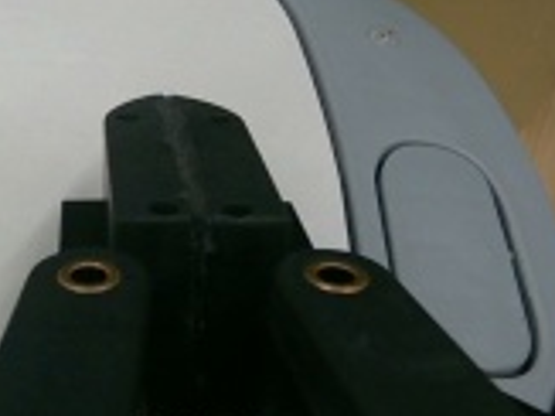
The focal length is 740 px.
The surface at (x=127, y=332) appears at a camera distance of 0.067 m.
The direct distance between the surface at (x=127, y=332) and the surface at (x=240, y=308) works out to 0.022 m.
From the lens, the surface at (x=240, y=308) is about 0.087 m away.
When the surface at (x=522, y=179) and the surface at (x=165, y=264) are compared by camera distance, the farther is the surface at (x=522, y=179).
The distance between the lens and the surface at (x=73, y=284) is 0.074 m.
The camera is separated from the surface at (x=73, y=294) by 0.071 m.
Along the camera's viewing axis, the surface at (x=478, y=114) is 0.144 m out.
